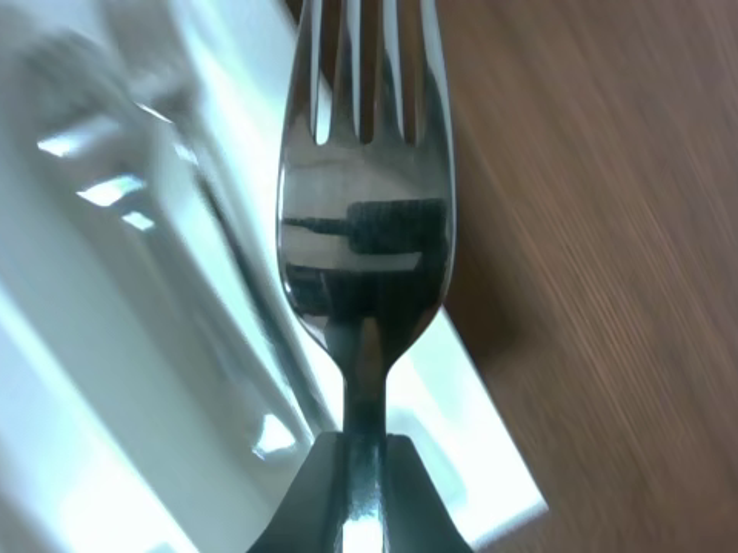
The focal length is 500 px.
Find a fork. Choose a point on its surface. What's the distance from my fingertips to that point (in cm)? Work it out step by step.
Where the fingertips would meet: pixel (358, 457), depth ≈ 9.5 cm
Fork: pixel (366, 223), depth ≈ 7.4 cm
Ahead = object depth - fingertip depth = 7.4 - 9.5 = -2.1 cm
Right of the fingertips ≈ 0.1 cm
Down from the fingertips ≈ -4.2 cm
Distance = sqrt(ahead^2 + right^2 + down^2) = sqrt((-2.1)^2 + 0.1^2 + (-4.2)^2) = 4.7 cm
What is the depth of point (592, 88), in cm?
21.6
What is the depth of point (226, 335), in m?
0.210
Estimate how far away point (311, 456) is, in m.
0.081
